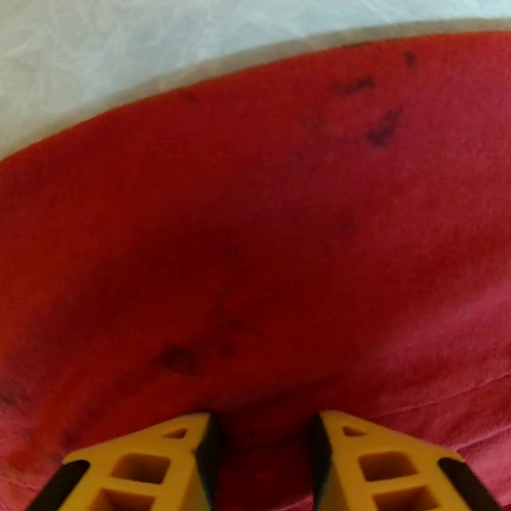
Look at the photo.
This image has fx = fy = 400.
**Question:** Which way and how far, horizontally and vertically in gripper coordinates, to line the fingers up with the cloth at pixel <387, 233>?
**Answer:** 3.5 centimeters right, then 4.3 centimeters up

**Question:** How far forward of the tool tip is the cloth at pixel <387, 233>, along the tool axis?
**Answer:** About 1.1 centimeters

